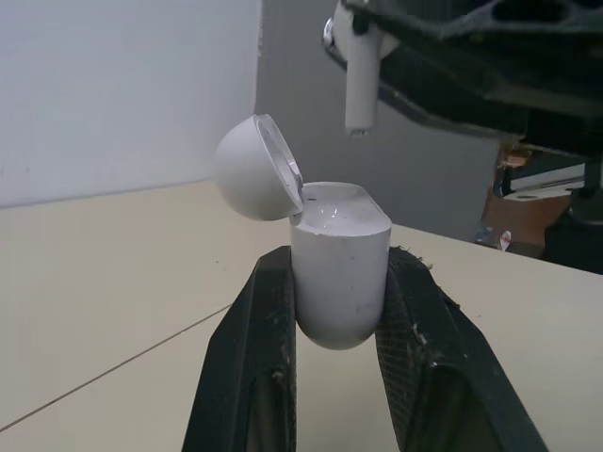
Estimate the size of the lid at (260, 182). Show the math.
Real size ≈ 2.0 cm
Edge pixels: (232, 128), (279, 219)
Apparent size = √((279 - 232)² + (219 - 128)²) = 102 px
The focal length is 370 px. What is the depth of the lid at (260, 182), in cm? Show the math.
Depth = focal length × real size / apparent size = 370 × 2.0 / 102 = 7.3 cm
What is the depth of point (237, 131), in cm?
7.2
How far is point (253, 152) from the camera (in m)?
0.07
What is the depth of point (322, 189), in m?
0.08
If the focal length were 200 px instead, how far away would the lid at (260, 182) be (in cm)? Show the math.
Depth = focal length × real size / apparent size = 200 × 2.0 / 102 = 3.9 cm
